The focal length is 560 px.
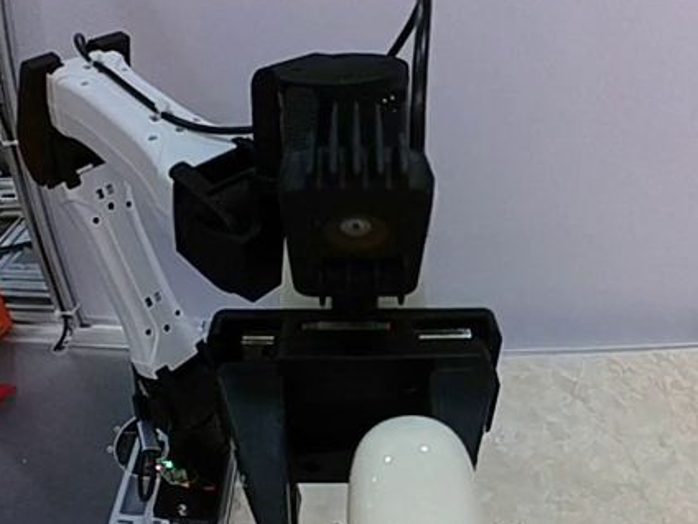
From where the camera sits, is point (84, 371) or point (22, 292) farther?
point (22, 292)

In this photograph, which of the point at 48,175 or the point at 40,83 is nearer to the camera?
the point at 40,83

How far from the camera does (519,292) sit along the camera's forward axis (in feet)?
2.403

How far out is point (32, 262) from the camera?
914 mm

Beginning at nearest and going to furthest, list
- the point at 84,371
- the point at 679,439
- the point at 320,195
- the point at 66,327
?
the point at 320,195 → the point at 679,439 → the point at 84,371 → the point at 66,327

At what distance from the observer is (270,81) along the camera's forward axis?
0.787ft

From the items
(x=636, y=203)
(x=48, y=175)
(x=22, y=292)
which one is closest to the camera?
(x=48, y=175)

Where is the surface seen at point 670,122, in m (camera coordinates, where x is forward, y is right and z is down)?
(0.587, 0.386, -0.172)

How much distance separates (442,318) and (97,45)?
14.08 inches

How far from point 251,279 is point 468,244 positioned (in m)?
0.455

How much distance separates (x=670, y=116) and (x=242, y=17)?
50.7cm

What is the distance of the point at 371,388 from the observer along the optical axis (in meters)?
0.182

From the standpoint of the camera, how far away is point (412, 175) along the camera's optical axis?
12.0 centimetres

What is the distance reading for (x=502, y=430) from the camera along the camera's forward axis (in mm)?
618

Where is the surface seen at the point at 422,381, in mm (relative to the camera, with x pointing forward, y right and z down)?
(179, 24, 39)

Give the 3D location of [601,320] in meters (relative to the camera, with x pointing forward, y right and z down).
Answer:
(0.757, 0.366, 0.086)

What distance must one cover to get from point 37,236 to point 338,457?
0.652 metres

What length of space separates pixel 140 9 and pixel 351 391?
1.743 feet

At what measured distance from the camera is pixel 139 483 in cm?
54.1

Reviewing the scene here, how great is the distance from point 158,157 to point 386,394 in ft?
0.704

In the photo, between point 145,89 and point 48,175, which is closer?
point 145,89

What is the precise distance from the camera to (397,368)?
17.6 cm

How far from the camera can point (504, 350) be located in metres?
0.788
